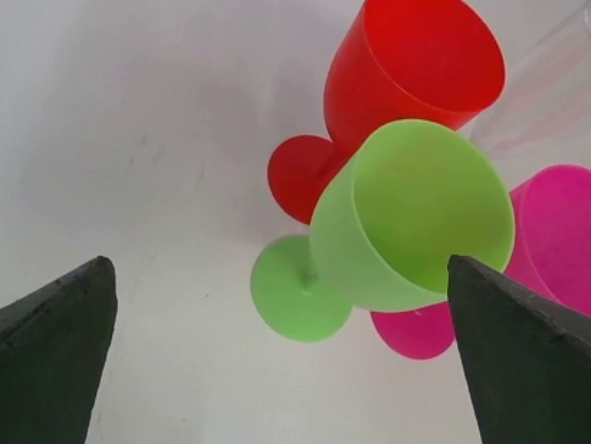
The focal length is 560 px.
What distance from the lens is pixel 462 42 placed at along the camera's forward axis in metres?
0.306

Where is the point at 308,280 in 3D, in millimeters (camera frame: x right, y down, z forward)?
(9, 41, 395)

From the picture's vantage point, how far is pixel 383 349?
398 mm

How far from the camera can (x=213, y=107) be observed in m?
0.418

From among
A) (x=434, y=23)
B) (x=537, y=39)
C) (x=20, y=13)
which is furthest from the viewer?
(x=537, y=39)

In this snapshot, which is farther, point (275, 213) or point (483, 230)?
point (275, 213)

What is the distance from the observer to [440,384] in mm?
404

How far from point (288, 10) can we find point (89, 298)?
0.402 meters

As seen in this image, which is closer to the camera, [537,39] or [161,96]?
[161,96]

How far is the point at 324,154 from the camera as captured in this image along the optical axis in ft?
1.420

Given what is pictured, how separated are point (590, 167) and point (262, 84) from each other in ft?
1.074

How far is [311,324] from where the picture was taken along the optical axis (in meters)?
0.386

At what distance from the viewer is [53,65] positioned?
38.7 cm

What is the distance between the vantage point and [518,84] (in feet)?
0.986

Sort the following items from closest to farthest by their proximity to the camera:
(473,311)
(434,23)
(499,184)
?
(473,311) → (499,184) → (434,23)

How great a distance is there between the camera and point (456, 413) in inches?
15.77

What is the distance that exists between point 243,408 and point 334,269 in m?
0.143

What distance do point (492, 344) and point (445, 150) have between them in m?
0.163

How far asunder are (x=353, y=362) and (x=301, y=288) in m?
0.062

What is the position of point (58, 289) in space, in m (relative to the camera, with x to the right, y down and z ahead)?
(-0.050, 0.014, 0.117)

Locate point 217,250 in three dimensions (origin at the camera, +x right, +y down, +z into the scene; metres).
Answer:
(-0.053, 0.019, 0.382)

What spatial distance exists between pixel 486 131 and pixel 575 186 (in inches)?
2.47

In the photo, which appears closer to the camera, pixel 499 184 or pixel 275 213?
pixel 499 184
